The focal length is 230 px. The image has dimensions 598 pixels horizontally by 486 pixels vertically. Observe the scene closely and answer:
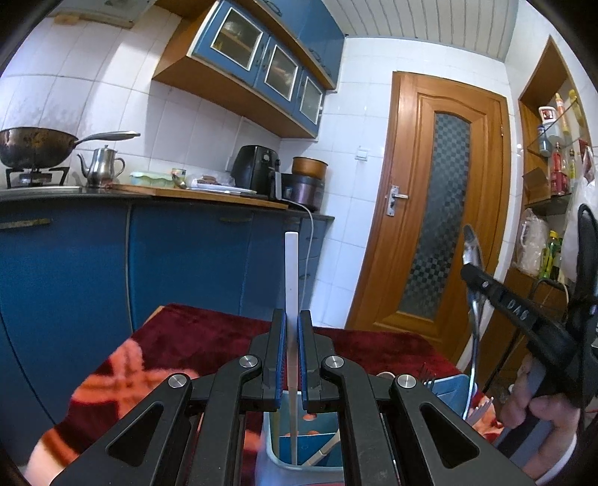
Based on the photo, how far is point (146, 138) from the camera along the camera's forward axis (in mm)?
777

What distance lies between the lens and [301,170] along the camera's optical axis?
133.2cm

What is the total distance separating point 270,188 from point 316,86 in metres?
0.864

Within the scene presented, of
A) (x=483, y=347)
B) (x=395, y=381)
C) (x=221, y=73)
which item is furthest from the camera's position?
(x=483, y=347)

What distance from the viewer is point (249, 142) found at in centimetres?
134.4

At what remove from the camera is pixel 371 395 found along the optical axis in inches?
2.38

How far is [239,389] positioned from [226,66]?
41.12 inches

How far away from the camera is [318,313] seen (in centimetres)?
161.9

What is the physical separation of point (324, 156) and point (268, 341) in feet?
5.177

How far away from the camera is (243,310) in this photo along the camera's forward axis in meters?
0.939

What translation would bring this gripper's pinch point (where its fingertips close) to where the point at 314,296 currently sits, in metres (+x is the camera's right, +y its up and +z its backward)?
(0.149, -0.254, -1.492)

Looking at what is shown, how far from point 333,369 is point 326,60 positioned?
5.583 feet

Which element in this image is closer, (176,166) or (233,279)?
(233,279)

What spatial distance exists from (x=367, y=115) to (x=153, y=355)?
1.652 metres

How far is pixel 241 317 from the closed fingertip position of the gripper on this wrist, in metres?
0.304

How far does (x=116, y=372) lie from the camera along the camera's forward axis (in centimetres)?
18.7

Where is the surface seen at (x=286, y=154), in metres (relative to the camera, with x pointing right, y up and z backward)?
(-0.056, 0.761, -1.613)

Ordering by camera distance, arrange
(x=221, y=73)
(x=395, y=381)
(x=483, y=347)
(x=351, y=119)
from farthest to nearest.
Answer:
(x=351, y=119)
(x=483, y=347)
(x=221, y=73)
(x=395, y=381)

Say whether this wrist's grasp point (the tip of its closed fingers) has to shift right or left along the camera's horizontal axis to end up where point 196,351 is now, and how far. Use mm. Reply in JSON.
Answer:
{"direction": "left", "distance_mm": 136}

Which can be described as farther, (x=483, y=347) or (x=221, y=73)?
(x=483, y=347)

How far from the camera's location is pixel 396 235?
1241 millimetres

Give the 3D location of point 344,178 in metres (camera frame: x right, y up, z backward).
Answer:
(0.329, 0.509, -1.437)

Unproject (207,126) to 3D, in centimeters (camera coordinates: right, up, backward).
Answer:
(-46.3, 69.2, -103.9)

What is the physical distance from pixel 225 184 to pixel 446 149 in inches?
50.11

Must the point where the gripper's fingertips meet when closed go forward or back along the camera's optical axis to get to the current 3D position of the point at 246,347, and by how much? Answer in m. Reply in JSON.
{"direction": "forward", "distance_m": 0.194}

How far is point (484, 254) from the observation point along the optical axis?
103.4cm

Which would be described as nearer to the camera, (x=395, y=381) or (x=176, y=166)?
(x=395, y=381)
